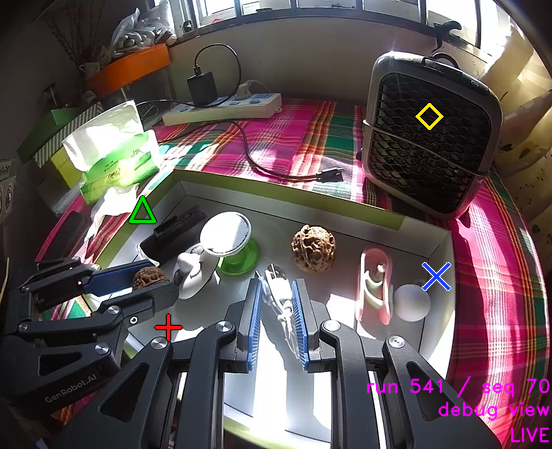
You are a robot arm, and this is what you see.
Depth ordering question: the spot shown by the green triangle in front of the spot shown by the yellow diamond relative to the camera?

no

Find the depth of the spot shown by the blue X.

About 11.0 centimetres from the camera.

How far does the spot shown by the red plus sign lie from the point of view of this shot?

About 12.5 centimetres from the camera.

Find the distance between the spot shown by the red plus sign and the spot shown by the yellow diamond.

Looks like 23.7 centimetres.

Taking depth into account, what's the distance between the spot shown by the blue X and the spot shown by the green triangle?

My estimate is 23.6 centimetres.

